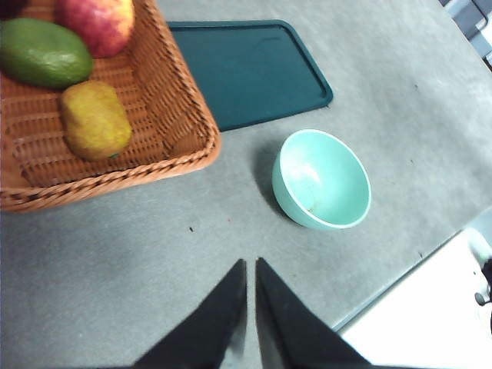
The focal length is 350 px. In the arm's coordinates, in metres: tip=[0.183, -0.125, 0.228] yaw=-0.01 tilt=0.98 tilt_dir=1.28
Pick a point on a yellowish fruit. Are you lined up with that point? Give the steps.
Yellowish fruit: pixel (96, 118)
Where the gripper would land if lowered straight down: (154, 349)
Error right in the image ≈ -0.084 m
Error up in the image ≈ 0.163 m
Image right, in the arm's axes = (cos(yaw), sin(yaw)) = (cos(-0.01), sin(-0.01)) = (1.000, -0.010)
Image up, in the arm's axes = (-sin(yaw), cos(yaw)) = (0.010, 1.000)
Move = error right × image right + error up × image up = -0.084 × (1.000, -0.010) + 0.163 × (0.010, 1.000) = (-0.082, 0.164) m
New position = tip + move = (0.183, -0.125) + (-0.082, 0.164) = (0.101, 0.039) m
Length of the move = √((-0.082)² + 0.164²) = 0.183 m
Lined up (within 0.02 m)? 0.183 ≥ 0.02, so no
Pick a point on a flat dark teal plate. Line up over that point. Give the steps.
Flat dark teal plate: pixel (247, 68)
Where the gripper would land if lowered straight down: (154, 349)
Error right in the image ≈ 0.069 m
Error up in the image ≈ 0.351 m
Image right, in the arm's axes = (cos(yaw), sin(yaw)) = (cos(-0.01), sin(-0.01)) = (1.000, -0.010)
Image up, in the arm's axes = (-sin(yaw), cos(yaw)) = (0.010, 1.000)
Move = error right × image right + error up × image up = 0.069 × (1.000, -0.010) + 0.351 × (0.010, 1.000) = (0.073, 0.350) m
New position = tip + move = (0.183, -0.125) + (0.073, 0.350) = (0.256, 0.225) m
Length of the move = √(0.073² + 0.350²) = 0.358 m
Already lined up (within 0.02 m)? 0.358 ≥ 0.02, so no
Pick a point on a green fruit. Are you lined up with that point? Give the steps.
Green fruit: pixel (44, 52)
Where the gripper would land if lowered straight down: (154, 349)
Error right in the image ≈ -0.135 m
Error up in the image ≈ 0.210 m
Image right, in the arm's axes = (cos(yaw), sin(yaw)) = (cos(-0.01), sin(-0.01)) = (1.000, -0.010)
Image up, in the arm's axes = (-sin(yaw), cos(yaw)) = (0.010, 1.000)
Move = error right × image right + error up × image up = -0.135 × (1.000, -0.010) + 0.210 × (0.010, 1.000) = (-0.133, 0.211) m
New position = tip + move = (0.183, -0.125) + (-0.133, 0.211) = (0.050, 0.086) m
Length of the move = √((-0.133)² + 0.211²) = 0.249 m
Lined up (within 0.02 m)? 0.249 ≥ 0.02, so no
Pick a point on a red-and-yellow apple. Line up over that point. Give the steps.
Red-and-yellow apple: pixel (99, 23)
Where the gripper would land if lowered straight down: (154, 349)
Error right in the image ≈ -0.102 m
Error up in the image ≈ 0.257 m
Image right, in the arm's axes = (cos(yaw), sin(yaw)) = (cos(-0.01), sin(-0.01)) = (1.000, -0.010)
Image up, in the arm's axes = (-sin(yaw), cos(yaw)) = (0.010, 1.000)
Move = error right × image right + error up × image up = -0.102 × (1.000, -0.010) + 0.257 × (0.010, 1.000) = (-0.099, 0.258) m
New position = tip + move = (0.183, -0.125) + (-0.099, 0.258) = (0.084, 0.133) m
Length of the move = √((-0.099)² + 0.258²) = 0.276 m
Already lined up (within 0.02 m)? 0.276 ≥ 0.02, so no
